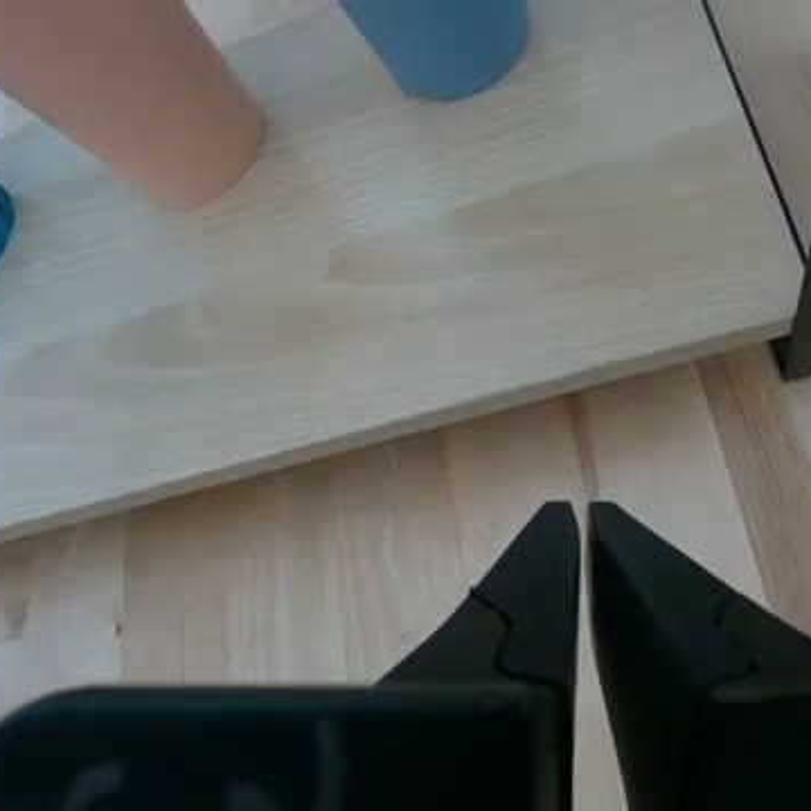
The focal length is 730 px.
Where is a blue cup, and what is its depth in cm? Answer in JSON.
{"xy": [447, 43], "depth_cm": 23.7}
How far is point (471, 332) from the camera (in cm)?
23.7
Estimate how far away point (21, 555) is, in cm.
31.2
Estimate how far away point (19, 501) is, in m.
0.265
